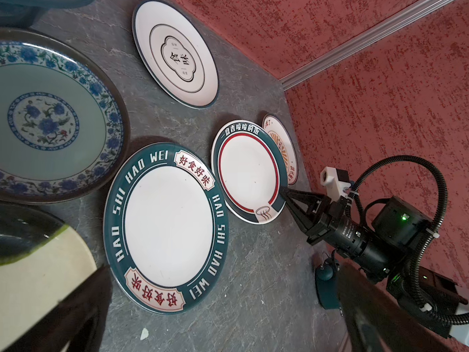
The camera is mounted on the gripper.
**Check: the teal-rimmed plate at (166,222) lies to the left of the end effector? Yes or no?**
Yes.

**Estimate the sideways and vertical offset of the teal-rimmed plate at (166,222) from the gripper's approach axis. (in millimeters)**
Move the gripper 68 millimeters left and 115 millimeters down.

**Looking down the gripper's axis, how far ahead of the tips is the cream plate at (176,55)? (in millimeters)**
Approximately 351 millimeters.

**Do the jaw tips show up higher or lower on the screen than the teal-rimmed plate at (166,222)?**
The jaw tips are lower in the picture.

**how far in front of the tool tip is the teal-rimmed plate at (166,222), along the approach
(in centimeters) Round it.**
The teal-rimmed plate at (166,222): 15 centimeters.

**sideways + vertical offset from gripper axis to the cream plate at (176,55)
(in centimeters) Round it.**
The sideways and vertical offset from the gripper's axis to the cream plate at (176,55) is 8 centimeters left and 4 centimeters up.

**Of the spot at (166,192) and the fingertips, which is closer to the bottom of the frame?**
The fingertips are nearer the bottom of the frame than the spot at (166,192).

